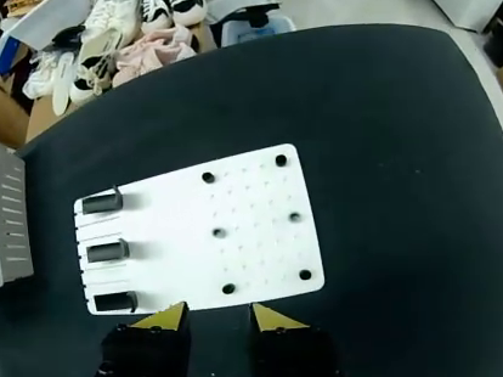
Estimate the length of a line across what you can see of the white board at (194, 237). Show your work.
Physical size ≈ 15.8 cm
Edges: (181, 170), (209, 308)
Apparent size = sqrt((209 - 181)^2 + (308 - 170)^2) = 141 px
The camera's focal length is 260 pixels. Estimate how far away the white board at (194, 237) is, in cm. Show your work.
Distance = focal length * physical size / apparent size = 260 * 15.8 / 141 = 29.1 cm
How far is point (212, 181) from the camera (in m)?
0.278
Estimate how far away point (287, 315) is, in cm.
25.2
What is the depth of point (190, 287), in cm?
27.1
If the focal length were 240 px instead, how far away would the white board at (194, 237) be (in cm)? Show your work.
Distance = focal length * physical size / apparent size = 240 * 15.8 / 141 = 26.9 cm
